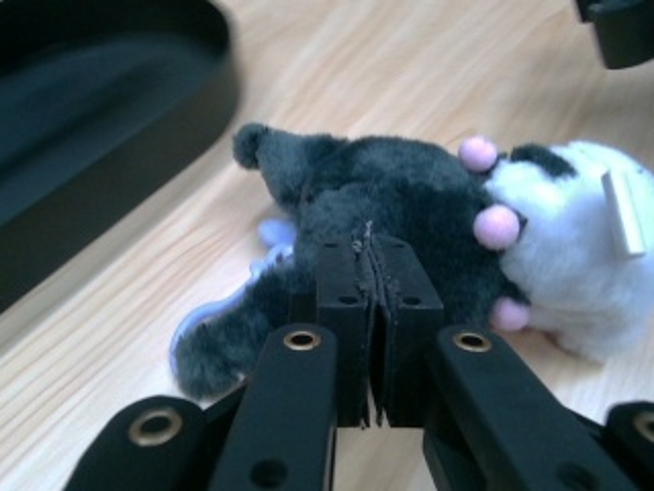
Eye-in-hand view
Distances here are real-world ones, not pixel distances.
point column 325, row 174 / point column 95, row 162 distance ... 0.088 m
true distance point column 536, row 29 to point column 3, row 221 ... 0.287 m
point column 95, row 162 vs point column 440, row 250 closest ... point column 440, row 250
measured depth of point column 3, row 221 ... 0.137 m
